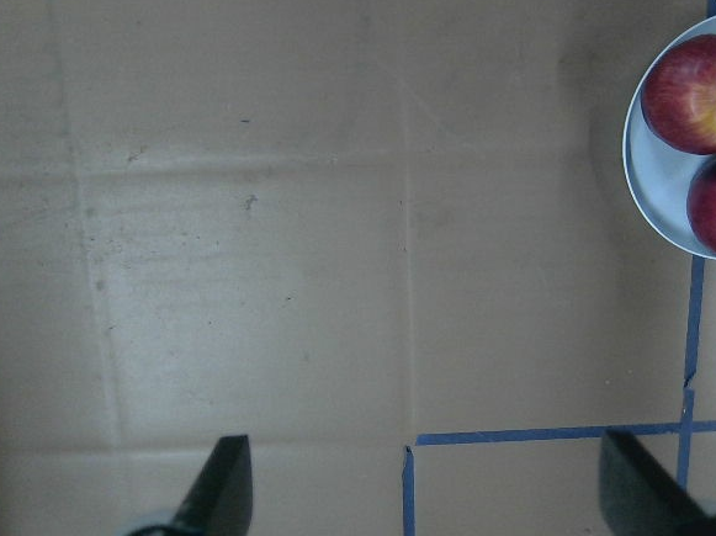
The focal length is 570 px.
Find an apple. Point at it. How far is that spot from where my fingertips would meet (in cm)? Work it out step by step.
Where the fingertips would meet: at (422, 448), depth ≈ 16.0 cm
Apple: at (706, 91), depth ≈ 36.3 cm
Ahead = object depth - fingertip depth = 36.3 - 16.0 = 20.3 cm
Right of the fingertips ≈ 19.7 cm
Down from the fingertips ≈ -15.4 cm
Distance = √(ahead² + right² + down²) = √(20.3² + 19.7² + (-15.4)²) = 32.2 cm
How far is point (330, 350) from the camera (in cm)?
46.5
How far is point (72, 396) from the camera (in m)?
0.47
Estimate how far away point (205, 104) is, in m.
0.43
